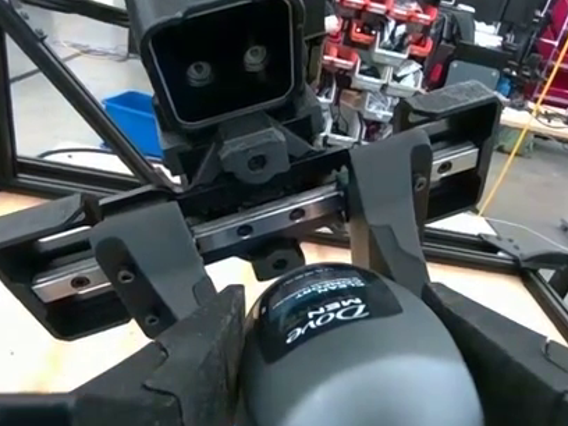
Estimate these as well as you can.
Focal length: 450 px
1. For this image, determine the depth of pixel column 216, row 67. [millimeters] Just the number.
144
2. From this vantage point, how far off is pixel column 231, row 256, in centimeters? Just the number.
17.0
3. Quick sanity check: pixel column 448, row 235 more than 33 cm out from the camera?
yep
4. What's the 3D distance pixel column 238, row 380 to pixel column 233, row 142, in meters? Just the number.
0.087
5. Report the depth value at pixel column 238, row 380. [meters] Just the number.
0.089
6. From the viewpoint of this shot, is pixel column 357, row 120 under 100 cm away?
nope
